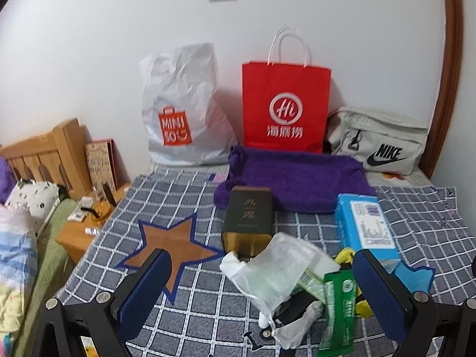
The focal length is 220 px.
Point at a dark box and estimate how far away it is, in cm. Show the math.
Pixel: (249, 219)
Opposite edges: (224, 221), (273, 225)
Span in the image = sqrt((273 - 224)^2 + (225 - 221)^2) = 49 px
Actual span ≈ 7.8 cm
Distance = focal length * actual span / span in the image = 220 * 7.8 / 49 = 35.0 cm
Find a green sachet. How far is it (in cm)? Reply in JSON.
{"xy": [338, 311], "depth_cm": 23.3}
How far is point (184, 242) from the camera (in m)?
0.368
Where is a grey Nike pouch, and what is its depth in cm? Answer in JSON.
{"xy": [379, 142], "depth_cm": 54.5}
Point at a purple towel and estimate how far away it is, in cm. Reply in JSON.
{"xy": [294, 180], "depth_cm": 53.3}
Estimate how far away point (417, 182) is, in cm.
56.9
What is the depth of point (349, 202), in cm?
38.6
